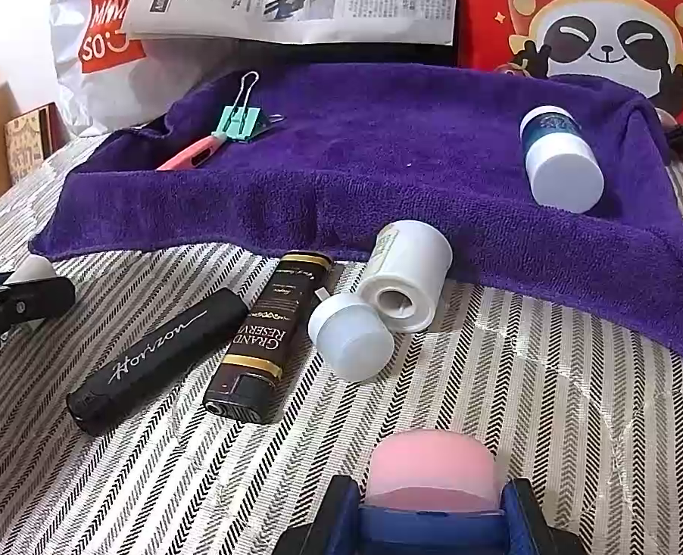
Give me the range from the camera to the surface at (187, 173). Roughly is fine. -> 22 centimetres
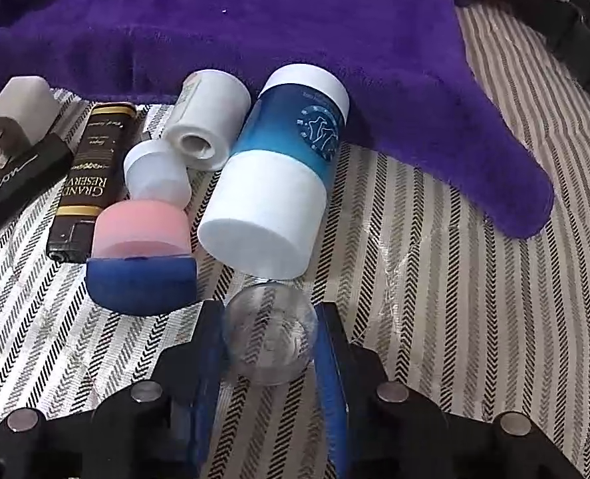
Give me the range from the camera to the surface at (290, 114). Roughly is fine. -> 13 centimetres
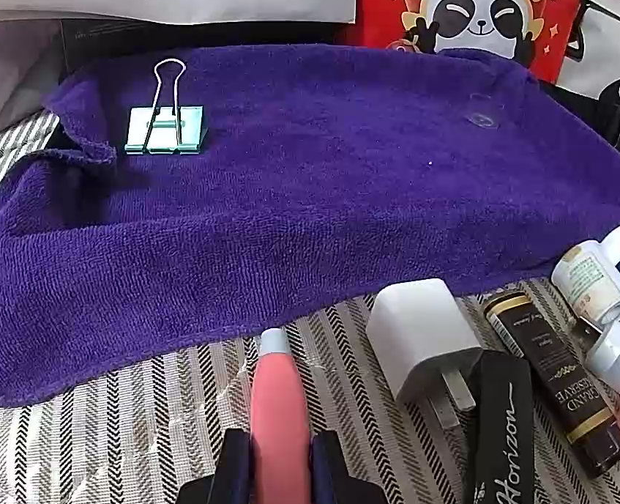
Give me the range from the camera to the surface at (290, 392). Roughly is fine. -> 12 centimetres
